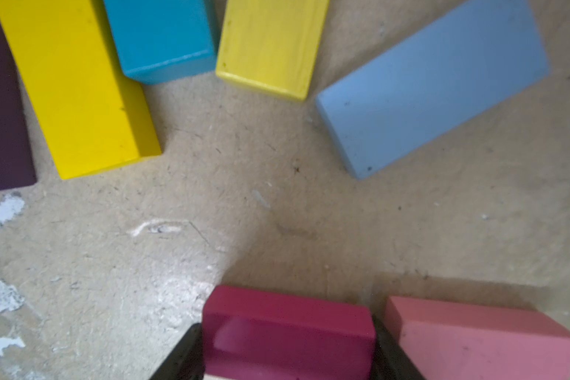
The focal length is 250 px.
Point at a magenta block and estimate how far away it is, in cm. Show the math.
Position in the image: (287, 342)
Edge pixels: (202, 329), (372, 356)
Size in the image = √((372 - 202)² + (356 - 329)²) = 172 px
Physical size ≈ 5.9 cm
Distance = focal length · physical size / size in the image = 250 · 5.9 / 172 = 8.6 cm
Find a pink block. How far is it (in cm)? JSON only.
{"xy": [480, 352], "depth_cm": 8.7}
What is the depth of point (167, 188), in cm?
9.8
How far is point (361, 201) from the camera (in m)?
0.094
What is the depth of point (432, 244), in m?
0.096
